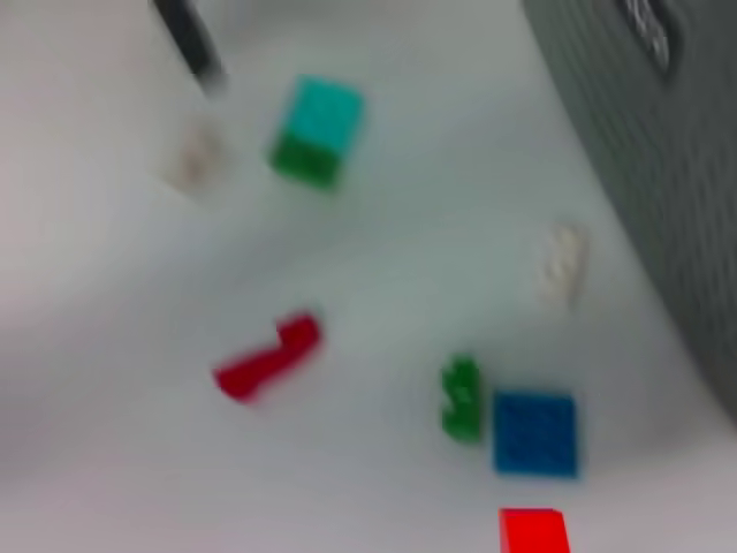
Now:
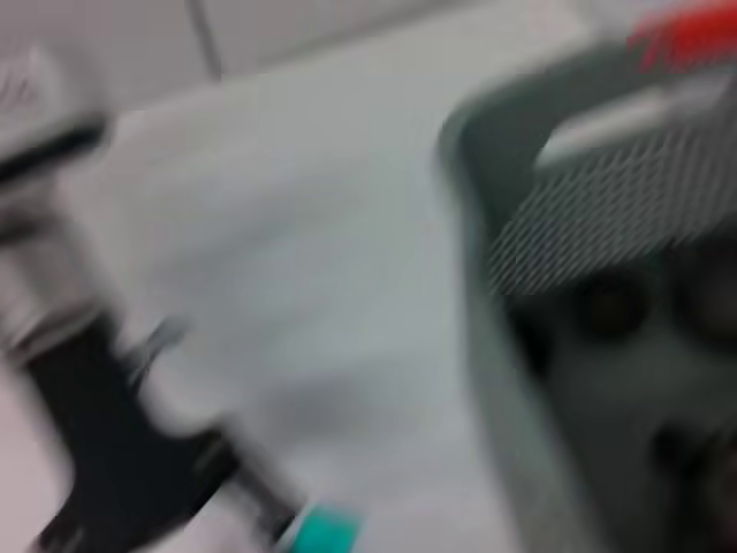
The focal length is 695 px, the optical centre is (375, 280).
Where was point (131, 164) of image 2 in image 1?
out of view
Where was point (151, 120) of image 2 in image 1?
out of view
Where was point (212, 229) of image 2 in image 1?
out of view
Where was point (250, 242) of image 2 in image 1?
out of view
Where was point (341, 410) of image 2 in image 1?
[316, 42]
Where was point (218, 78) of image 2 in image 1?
out of view
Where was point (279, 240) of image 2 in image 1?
out of view
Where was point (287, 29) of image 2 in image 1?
out of view
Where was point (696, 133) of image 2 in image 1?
out of view
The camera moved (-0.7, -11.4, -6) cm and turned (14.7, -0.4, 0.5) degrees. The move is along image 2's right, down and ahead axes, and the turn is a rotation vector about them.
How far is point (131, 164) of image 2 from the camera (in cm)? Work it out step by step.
In image 1: out of view, so can't triangulate
Depth by eye: about 63.3 cm
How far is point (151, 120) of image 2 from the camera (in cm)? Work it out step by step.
In image 1: out of view, so can't triangulate
Depth by eye: about 66.5 cm
